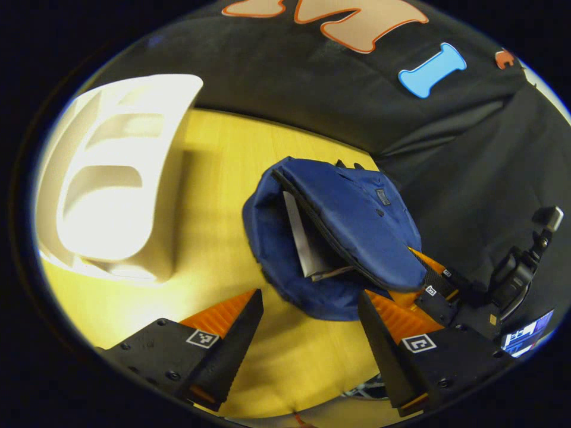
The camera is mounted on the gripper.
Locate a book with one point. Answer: (304,246)
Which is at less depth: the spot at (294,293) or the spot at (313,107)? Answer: the spot at (294,293)
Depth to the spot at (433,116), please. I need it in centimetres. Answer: 40.0 cm
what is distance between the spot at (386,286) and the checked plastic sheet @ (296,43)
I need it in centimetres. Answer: I can't find the checked plastic sheet in this picture.
